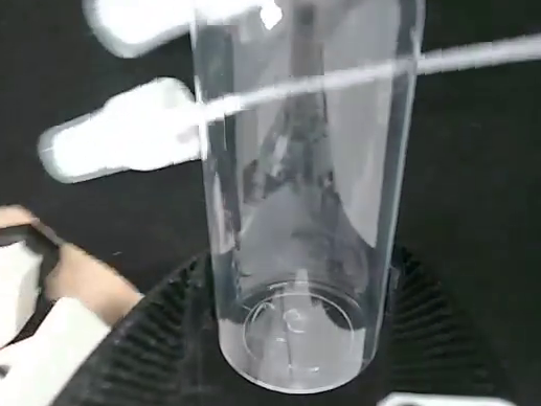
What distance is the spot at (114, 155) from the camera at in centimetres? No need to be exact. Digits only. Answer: 15
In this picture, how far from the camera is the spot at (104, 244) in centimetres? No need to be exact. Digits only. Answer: 17
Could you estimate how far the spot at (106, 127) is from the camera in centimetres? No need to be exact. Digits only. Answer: 14
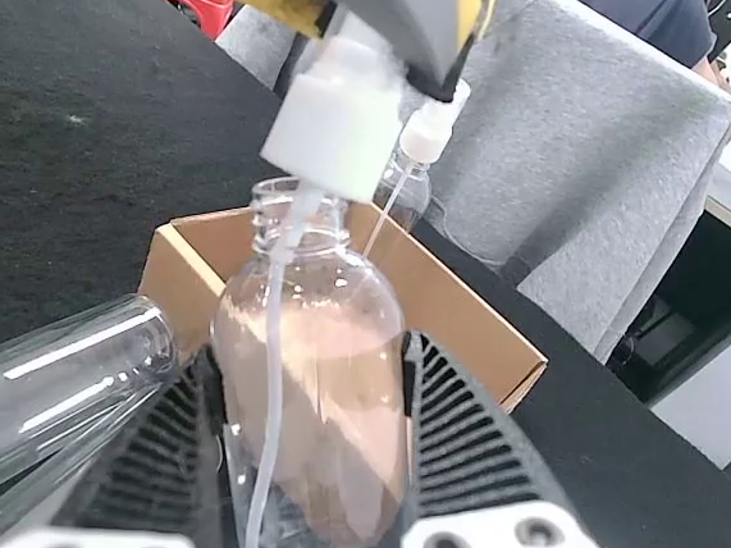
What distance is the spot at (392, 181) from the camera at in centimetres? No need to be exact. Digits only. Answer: 32
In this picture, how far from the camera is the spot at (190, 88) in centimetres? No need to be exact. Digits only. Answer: 48
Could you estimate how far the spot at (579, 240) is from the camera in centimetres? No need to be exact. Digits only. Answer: 58
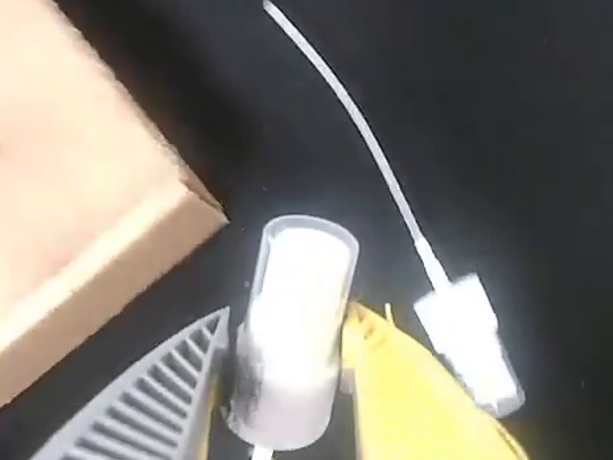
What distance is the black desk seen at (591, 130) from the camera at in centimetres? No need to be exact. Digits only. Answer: 21
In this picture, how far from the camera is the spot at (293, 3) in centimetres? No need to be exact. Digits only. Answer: 23
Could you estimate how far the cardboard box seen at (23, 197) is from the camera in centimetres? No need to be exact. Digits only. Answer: 23
